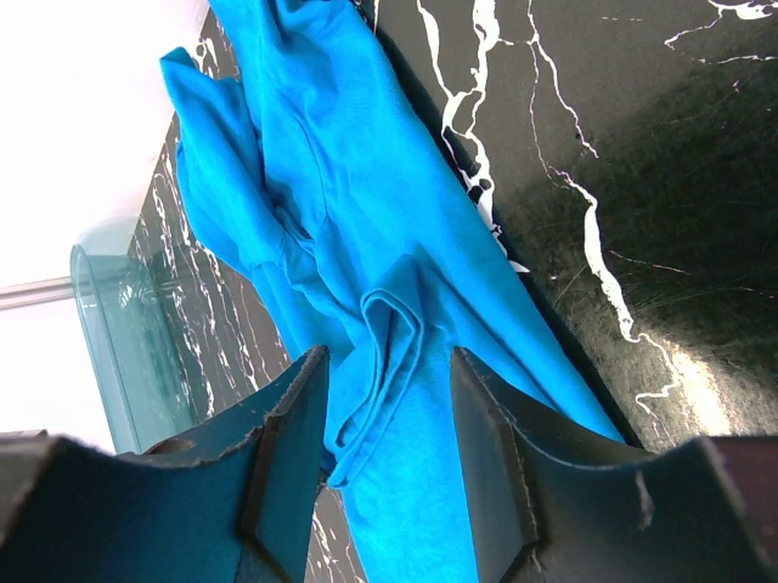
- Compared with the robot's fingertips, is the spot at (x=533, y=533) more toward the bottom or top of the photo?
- bottom
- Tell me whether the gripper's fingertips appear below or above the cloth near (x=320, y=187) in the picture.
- below
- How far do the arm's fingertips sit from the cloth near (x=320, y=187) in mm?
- 150 mm
